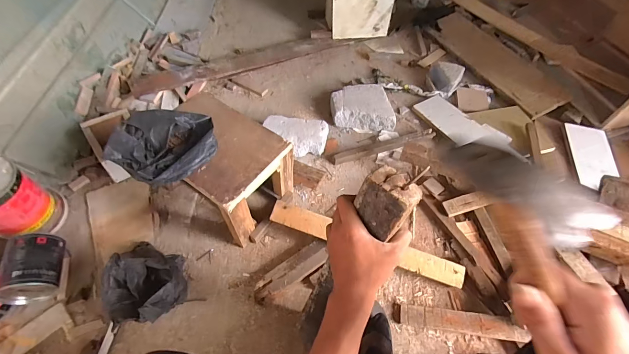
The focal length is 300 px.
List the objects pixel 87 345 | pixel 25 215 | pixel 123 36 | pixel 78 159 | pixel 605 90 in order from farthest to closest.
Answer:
pixel 123 36 > pixel 605 90 > pixel 78 159 > pixel 25 215 > pixel 87 345

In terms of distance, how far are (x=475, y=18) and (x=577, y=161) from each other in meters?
0.846

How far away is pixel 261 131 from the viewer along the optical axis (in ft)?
2.463

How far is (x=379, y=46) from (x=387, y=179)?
120.8 centimetres

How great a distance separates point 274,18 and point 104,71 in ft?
2.558

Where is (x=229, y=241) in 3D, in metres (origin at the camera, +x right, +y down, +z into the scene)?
(-0.228, 0.174, 0.816)

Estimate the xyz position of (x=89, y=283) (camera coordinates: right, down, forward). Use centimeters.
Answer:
(-54.5, 25.8, 73.6)

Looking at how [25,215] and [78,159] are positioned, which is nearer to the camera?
[25,215]

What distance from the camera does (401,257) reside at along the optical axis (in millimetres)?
747

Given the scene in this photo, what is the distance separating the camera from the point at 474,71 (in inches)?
50.62

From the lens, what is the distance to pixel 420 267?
74.4cm

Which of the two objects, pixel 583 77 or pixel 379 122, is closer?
pixel 379 122

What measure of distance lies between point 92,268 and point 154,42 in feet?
3.232

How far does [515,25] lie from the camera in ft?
4.329

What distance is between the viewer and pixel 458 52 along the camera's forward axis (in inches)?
52.66

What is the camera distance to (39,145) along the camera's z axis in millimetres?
885

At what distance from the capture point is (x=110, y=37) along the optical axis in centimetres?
121.1

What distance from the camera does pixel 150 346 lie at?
2.204ft

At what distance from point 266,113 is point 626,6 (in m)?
1.579

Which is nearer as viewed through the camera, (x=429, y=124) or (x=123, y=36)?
(x=429, y=124)

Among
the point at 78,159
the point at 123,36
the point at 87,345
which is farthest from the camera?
the point at 123,36

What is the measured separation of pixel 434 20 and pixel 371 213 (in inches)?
55.91

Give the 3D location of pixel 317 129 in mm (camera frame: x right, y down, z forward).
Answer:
(10, -151, 973)
